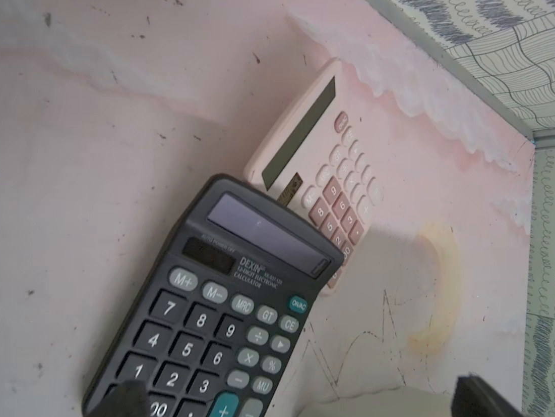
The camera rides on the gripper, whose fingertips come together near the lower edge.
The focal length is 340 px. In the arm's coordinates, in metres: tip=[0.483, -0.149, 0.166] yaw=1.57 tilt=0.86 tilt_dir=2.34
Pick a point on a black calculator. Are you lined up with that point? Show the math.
Black calculator: pixel (245, 265)
Spot straight below the gripper: (159, 319)
Offset right in the picture: about 0.050 m
Offset up in the picture: about 0.026 m
Picture right, in the arm's axes = (cos(yaw), sin(yaw)) = (cos(1.57), sin(1.57)) = (0.001, 1.000)
Picture up, in the arm's axes = (-sin(yaw), cos(yaw)) = (-1.000, 0.001)
Move = offset right * picture right + offset up * picture up = 0.050 * (0.001, 1.000) + 0.026 * (-1.000, 0.001) = (-0.026, 0.050) m
Goal = tip + move = (0.483, -0.149) + (-0.026, 0.050) = (0.457, -0.099) m
Length of the move = sqrt((-0.026)^2 + 0.050^2) = 0.056 m
Lined up (within 0.02 m)? 0.056 >= 0.02, so no
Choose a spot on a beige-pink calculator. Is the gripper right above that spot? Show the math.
Beige-pink calculator: pixel (309, 166)
Spot straight below the gripper: (159, 319)
Offset right in the picture: about 0.102 m
Offset up in the picture: about 0.092 m
Picture right, in the arm's axes = (cos(yaw), sin(yaw)) = (cos(1.57), sin(1.57)) = (0.001, 1.000)
Picture up, in the arm's axes = (-sin(yaw), cos(yaw)) = (-1.000, 0.001)
Move = offset right * picture right + offset up * picture up = 0.102 * (0.001, 1.000) + 0.092 * (-1.000, 0.001) = (-0.092, 0.102) m
Goal = tip + move = (0.483, -0.149) + (-0.092, 0.102) = (0.391, -0.047) m
Length of the move = sqrt((-0.092)^2 + 0.102^2) = 0.137 m
Lined up (within 0.02 m)? 0.137 >= 0.02, so no
